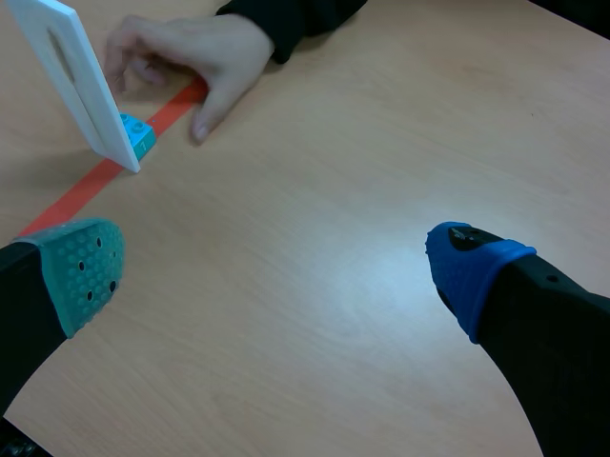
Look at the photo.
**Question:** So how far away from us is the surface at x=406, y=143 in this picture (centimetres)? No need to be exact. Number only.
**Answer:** 38

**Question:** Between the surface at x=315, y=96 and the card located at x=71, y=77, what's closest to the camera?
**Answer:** card located at x=71, y=77

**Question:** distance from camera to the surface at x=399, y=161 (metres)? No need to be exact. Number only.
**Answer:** 0.37

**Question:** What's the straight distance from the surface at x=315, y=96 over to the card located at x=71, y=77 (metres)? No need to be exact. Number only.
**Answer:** 0.22

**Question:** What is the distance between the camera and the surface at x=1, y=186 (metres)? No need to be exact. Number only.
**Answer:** 0.31

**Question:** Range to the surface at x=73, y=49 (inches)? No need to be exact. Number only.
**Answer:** 9

